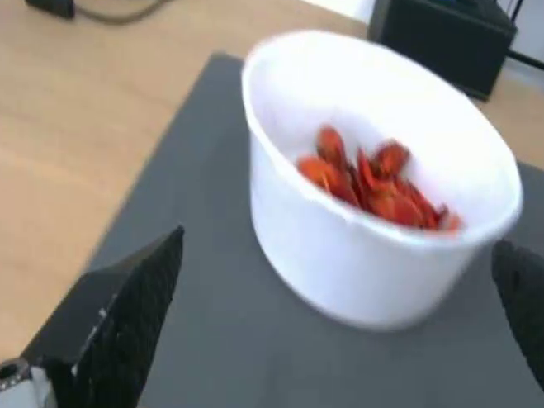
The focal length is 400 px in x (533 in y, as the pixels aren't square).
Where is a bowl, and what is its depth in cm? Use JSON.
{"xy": [356, 268], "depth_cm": 27.0}
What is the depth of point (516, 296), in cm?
11.2
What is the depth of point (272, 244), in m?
0.31
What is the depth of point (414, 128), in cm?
40.6
